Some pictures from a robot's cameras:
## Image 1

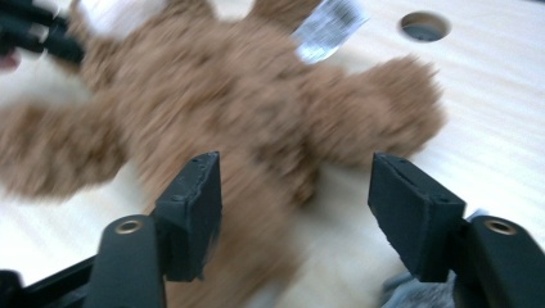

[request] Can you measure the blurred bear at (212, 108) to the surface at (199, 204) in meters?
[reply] 0.103
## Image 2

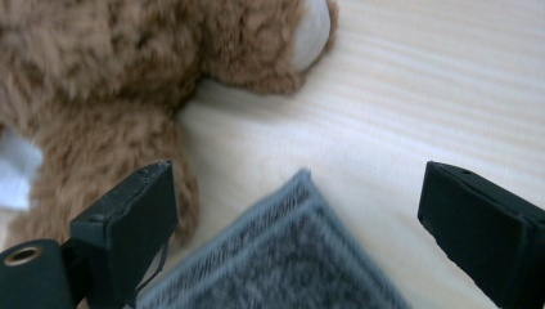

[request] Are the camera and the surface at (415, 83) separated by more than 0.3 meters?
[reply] No
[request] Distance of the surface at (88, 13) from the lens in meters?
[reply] 0.120
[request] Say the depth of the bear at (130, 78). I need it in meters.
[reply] 0.137
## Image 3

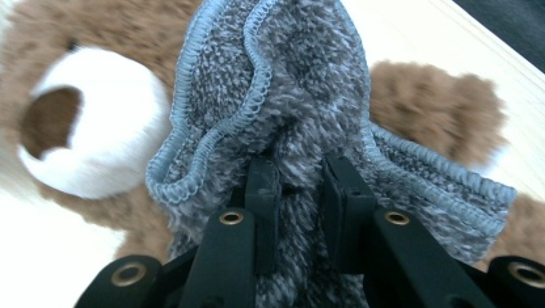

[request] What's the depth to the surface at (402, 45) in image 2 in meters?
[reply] 0.200
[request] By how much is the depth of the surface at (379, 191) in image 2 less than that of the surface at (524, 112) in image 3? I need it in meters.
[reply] 0.119
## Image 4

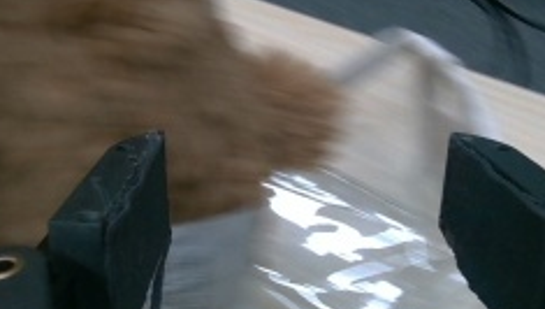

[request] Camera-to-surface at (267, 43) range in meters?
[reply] 0.460
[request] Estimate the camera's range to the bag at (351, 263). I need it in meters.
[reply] 0.333
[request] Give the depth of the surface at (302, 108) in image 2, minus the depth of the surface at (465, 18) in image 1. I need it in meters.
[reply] -0.111
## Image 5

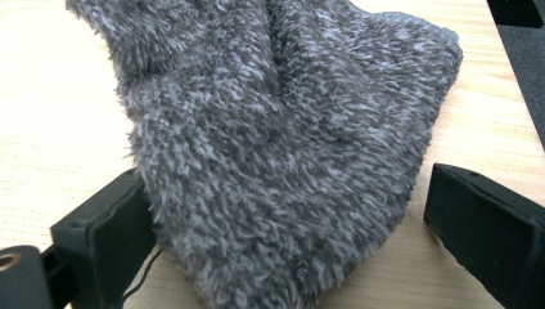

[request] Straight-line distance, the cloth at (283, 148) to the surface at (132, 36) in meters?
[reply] 0.062
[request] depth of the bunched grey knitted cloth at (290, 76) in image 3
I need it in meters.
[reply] 0.104
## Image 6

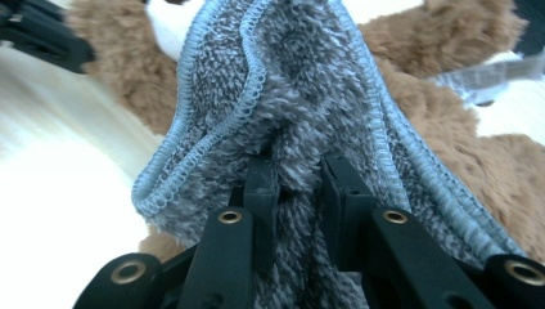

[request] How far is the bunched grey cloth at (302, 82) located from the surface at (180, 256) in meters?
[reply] 0.072
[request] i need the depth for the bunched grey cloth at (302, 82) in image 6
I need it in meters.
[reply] 0.105
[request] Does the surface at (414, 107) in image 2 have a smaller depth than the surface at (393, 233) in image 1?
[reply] No
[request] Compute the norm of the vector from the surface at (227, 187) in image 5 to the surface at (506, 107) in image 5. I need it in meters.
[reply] 0.128
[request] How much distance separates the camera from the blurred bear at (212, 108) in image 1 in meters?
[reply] 0.168
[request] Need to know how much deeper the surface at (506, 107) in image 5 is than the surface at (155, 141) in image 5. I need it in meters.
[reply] 0.046
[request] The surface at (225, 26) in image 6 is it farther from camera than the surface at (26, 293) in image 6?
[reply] No
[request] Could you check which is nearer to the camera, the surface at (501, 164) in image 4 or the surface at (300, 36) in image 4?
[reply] surface at (501, 164) in image 4
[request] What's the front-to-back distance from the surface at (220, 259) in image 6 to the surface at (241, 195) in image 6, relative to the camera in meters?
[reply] 0.032
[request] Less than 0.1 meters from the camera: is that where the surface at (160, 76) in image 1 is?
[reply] No
